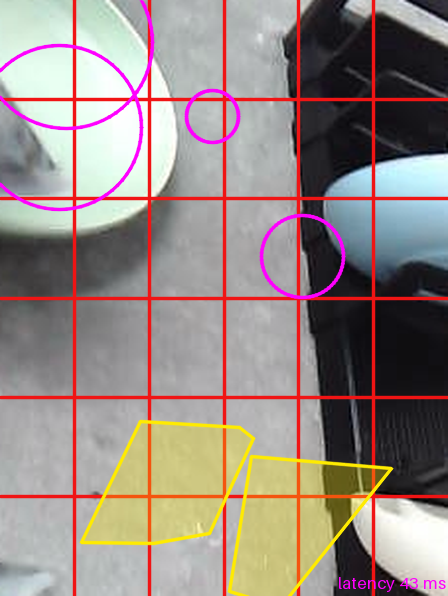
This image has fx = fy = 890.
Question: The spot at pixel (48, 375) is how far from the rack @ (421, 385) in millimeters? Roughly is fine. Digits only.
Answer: 211

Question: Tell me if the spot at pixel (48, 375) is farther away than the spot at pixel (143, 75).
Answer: no

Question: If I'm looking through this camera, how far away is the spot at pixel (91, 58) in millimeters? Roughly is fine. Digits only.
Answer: 489

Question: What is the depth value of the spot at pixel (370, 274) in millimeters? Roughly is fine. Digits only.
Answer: 458

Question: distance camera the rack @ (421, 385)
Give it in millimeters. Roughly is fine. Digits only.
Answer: 481

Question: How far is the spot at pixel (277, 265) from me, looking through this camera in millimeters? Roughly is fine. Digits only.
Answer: 483

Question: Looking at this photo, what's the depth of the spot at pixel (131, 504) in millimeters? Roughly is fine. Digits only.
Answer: 364

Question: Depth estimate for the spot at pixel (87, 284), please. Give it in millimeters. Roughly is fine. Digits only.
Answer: 412

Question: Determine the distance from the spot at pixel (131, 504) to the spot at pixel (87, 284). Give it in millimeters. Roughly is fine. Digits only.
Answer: 106

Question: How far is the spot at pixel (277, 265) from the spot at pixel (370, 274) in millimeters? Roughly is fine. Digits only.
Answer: 53

